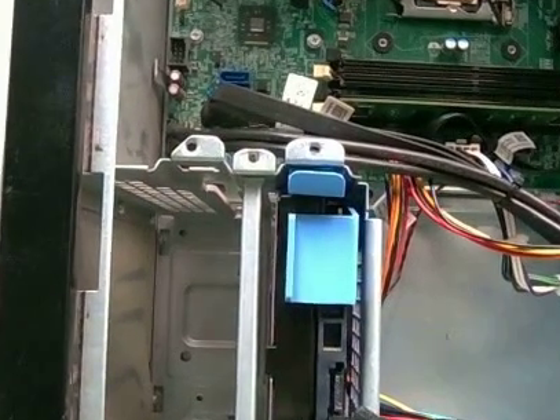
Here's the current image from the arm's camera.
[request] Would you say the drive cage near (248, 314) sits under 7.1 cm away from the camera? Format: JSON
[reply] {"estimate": false}
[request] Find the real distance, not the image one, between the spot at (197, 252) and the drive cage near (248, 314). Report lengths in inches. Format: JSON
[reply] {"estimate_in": 6.2}
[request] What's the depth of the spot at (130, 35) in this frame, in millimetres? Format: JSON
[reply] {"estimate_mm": 234}
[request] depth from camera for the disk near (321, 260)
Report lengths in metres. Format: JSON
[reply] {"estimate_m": 0.157}
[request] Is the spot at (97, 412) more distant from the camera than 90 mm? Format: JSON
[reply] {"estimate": true}
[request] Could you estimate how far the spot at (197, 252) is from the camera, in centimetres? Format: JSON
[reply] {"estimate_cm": 31.2}
